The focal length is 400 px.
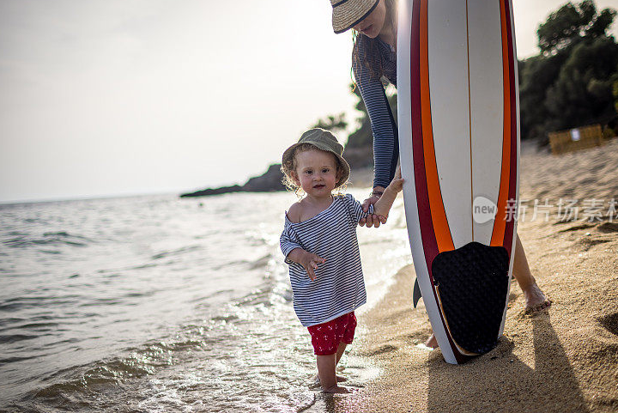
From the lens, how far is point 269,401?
1798mm

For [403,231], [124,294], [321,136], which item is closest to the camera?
[321,136]

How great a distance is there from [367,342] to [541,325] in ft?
3.09

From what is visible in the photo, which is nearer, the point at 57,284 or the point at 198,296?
the point at 198,296

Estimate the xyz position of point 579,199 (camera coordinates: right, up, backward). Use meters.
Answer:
(2.86, 0.07, -4.15)

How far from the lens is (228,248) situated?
7.09 meters

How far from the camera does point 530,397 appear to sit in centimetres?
128

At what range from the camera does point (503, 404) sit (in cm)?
129

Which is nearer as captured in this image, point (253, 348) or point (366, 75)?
point (366, 75)

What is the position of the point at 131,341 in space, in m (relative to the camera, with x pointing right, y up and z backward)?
(-1.26, -0.96, -2.88)

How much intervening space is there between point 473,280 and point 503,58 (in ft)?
3.50

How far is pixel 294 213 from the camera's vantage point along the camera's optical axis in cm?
188

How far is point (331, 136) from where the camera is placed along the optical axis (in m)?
1.97

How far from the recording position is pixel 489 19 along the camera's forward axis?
188 cm

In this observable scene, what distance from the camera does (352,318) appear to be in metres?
1.90

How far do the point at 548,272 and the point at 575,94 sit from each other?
24.5 m

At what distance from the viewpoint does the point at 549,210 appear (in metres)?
4.12

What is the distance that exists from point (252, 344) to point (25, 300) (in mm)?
3033

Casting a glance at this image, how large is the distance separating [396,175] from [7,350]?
9.81 feet

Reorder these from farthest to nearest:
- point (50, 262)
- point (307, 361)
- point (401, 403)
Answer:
point (50, 262)
point (307, 361)
point (401, 403)

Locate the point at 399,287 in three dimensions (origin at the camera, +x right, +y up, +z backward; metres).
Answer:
(0.74, -0.66, -3.24)

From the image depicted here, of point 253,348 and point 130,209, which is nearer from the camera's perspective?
point 253,348

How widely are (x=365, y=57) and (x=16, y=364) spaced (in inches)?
114
